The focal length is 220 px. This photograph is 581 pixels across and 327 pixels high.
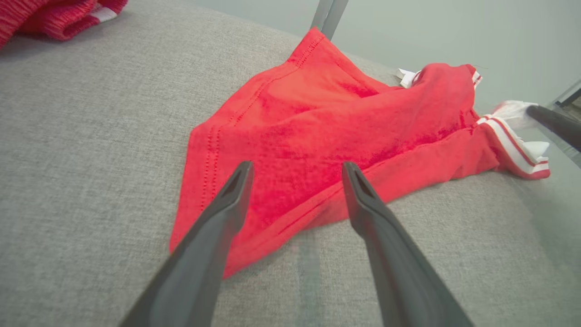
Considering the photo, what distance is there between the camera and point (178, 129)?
14.9 cm

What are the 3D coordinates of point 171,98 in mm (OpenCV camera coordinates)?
(-89, -44, 164)

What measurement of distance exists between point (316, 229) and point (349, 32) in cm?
67.0

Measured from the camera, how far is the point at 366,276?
12.9 cm

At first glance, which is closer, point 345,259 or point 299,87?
point 345,259

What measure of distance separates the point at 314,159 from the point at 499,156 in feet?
0.726

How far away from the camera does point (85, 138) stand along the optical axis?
0.412ft

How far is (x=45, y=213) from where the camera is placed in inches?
3.89

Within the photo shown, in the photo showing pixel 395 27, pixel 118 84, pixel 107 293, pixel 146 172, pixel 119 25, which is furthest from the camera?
pixel 395 27

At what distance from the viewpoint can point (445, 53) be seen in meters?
0.690

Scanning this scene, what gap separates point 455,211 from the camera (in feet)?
0.591

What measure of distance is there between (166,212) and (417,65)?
0.837 meters

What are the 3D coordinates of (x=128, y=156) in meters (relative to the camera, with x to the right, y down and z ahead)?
(-0.095, 0.000, 0.128)

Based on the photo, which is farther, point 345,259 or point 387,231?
point 345,259

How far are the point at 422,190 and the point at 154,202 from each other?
198mm

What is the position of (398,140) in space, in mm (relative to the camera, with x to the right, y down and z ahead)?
(90, -13, 184)

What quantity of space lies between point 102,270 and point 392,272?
4.70 inches

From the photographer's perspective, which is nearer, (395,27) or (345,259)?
(345,259)

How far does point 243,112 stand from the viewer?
172 mm

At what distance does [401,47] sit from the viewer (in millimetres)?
675

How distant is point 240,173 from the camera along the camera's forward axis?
95mm

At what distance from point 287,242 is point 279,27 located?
2.102 feet

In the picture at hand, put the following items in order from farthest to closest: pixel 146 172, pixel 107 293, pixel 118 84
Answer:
pixel 118 84
pixel 146 172
pixel 107 293
